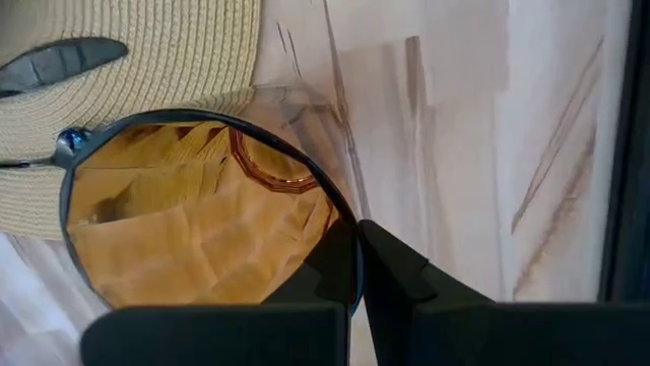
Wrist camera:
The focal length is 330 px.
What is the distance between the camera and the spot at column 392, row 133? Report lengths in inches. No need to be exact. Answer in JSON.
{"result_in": 7}
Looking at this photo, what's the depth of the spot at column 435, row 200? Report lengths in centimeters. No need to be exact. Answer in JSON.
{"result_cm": 20}
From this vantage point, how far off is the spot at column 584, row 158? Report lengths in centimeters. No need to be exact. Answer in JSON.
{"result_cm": 18}
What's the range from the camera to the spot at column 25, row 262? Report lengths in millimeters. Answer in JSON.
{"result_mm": 291}
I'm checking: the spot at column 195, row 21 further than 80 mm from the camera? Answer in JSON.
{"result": true}
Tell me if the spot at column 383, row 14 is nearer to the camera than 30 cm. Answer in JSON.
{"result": true}
